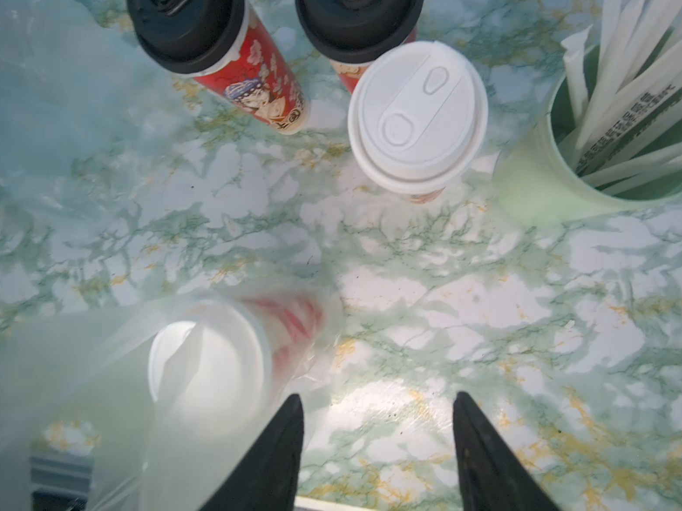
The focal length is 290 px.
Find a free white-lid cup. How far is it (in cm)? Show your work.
Position in the image: (418, 112)
Opposite edges: (360, 81), (475, 155)
Size in pixels = √((475 - 360)² + (155 - 81)²) = 137 px
Physical size ≈ 8.6 cm
Depth = focal length × physical size / size in pixels = 290 × 8.6 / 137 = 18.2 cm
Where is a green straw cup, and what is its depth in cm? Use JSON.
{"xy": [543, 194], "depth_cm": 23.5}
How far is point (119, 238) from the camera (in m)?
0.408
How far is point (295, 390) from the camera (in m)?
0.363
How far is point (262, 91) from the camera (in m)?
0.277
